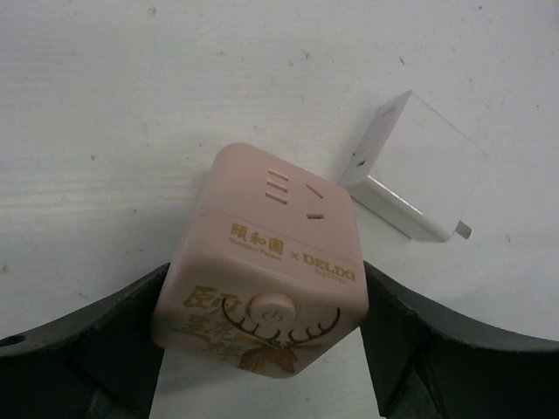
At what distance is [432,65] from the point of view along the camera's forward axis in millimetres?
199

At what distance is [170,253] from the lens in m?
0.15

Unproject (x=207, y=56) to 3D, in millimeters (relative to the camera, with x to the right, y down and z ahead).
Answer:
(-37, -74, 160)

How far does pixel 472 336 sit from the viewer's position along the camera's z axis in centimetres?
7.1

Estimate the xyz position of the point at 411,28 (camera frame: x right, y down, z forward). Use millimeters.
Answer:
(74, -107, 196)

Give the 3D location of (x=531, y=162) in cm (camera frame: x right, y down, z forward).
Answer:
(16.2, -3.3, 22.1)

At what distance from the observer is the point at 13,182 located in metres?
0.14

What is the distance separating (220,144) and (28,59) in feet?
0.28

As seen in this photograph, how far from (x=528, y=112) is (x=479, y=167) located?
3.55 inches

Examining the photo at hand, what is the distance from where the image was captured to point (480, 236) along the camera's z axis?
0.674 ft

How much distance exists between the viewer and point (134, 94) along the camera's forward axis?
0.15m

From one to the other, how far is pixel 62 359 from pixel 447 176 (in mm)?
165

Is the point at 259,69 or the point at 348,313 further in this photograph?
the point at 259,69

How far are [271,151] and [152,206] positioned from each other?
2.41 inches

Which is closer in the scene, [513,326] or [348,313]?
[348,313]

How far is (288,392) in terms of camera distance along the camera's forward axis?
0.543 feet

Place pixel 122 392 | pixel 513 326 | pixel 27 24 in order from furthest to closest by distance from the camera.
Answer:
pixel 513 326 → pixel 27 24 → pixel 122 392

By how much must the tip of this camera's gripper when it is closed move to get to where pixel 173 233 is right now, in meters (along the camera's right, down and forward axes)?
(-0.042, -0.015, 0.004)

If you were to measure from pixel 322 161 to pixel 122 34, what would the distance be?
0.11 meters

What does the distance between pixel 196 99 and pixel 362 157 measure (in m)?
0.08

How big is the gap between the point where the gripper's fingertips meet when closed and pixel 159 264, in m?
0.05

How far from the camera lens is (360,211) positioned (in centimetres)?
18.2

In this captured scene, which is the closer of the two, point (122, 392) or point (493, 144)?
point (122, 392)

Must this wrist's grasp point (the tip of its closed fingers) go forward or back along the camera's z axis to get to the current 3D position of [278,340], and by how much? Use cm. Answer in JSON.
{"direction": "back", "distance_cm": 3.9}

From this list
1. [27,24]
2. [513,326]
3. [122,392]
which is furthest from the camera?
[513,326]

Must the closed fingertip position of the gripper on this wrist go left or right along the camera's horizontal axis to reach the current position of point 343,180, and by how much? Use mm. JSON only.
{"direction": "right", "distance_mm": 38}

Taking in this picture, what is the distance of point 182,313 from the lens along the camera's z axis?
0.335ft
